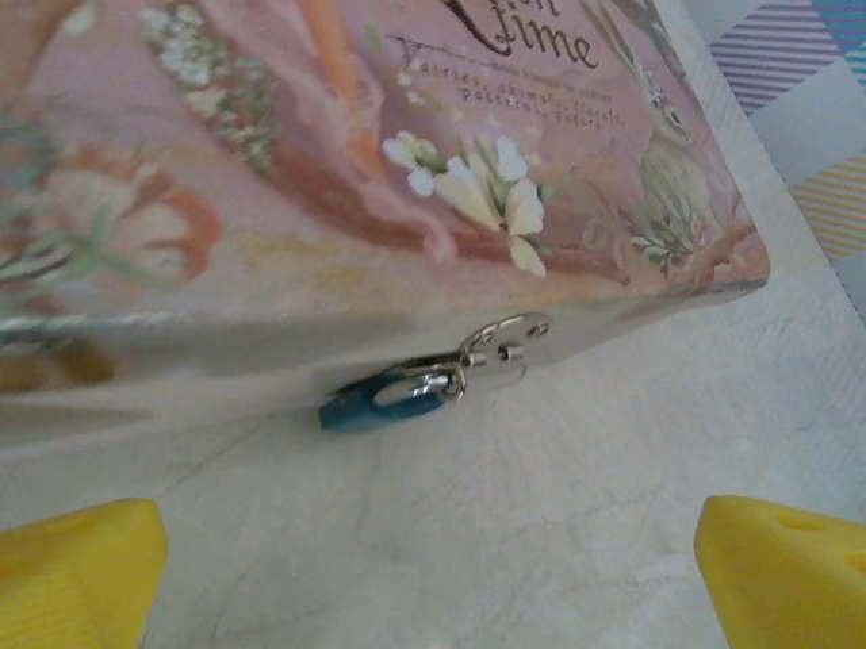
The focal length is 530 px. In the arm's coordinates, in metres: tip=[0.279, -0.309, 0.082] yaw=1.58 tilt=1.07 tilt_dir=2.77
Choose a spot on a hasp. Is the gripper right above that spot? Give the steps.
Hasp: pixel (508, 335)
Going straight down, the gripper lands at: (293, 555)
Offset right in the picture ≈ 0.013 m
Offset up in the picture ≈ 0.037 m
Picture right, in the arm's axes = (cos(yaw), sin(yaw)) = (cos(1.58), sin(1.58)) = (-0.009, 1.000)
Picture up, in the arm's axes = (-sin(yaw), cos(yaw)) = (-1.000, -0.009)
Move = offset right * picture right + offset up * picture up = 0.013 * (-0.009, 1.000) + 0.037 * (-1.000, -0.009) = (-0.037, 0.013) m
New position = tip + move = (0.279, -0.309) + (-0.037, 0.013) = (0.242, -0.296) m
Distance to move = sqrt((-0.037)^2 + 0.013^2) = 0.039 m
Lined up (within 0.02 m)? 0.039 >= 0.02, so no
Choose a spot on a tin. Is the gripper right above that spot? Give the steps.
Tin: pixel (406, 162)
Going straight down, the gripper lands at: (293, 555)
Offset right in the picture ≈ -0.021 m (measured parallel to the ground, though from here the point appears right of the landing spot)
Offset up in the picture ≈ 0.054 m
Picture right, in the arm's axes = (cos(yaw), sin(yaw)) = (cos(1.58), sin(1.58)) = (-0.009, 1.000)
Picture up, in the arm's axes = (-sin(yaw), cos(yaw)) = (-1.000, -0.009)
Move = offset right * picture right + offset up * picture up = -0.021 * (-0.009, 1.000) + 0.054 * (-1.000, -0.009) = (-0.054, -0.021) m
New position = tip + move = (0.279, -0.309) + (-0.054, -0.021) = (0.225, -0.330) m
Distance to move = sqrt((-0.054)^2 + (-0.021)^2) = 0.058 m
Lined up (within 0.02 m)? 0.058 >= 0.02, so no
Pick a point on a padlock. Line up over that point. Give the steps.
Padlock: pixel (386, 402)
Going straight down, the gripper lands at: (293, 555)
Offset right in the picture ≈ 0.000 m
Offset up in the picture ≈ 0.028 m
Picture right, in the arm's axes = (cos(yaw), sin(yaw)) = (cos(1.58), sin(1.58)) = (-0.009, 1.000)
Picture up, in the arm's axes = (-sin(yaw), cos(yaw)) = (-1.000, -0.009)
Move = offset right * picture right + offset up * picture up = 0.000 * (-0.009, 1.000) + 0.028 * (-1.000, -0.009) = (-0.028, 0.000) m
New position = tip + move = (0.279, -0.309) + (-0.028, 0.000) = (0.251, -0.309) m
Distance to move = sqrt((-0.028)^2 + 0.000^2) = 0.028 m
Lined up before moving (within 0.02 m)? 0.028 >= 0.02, so no
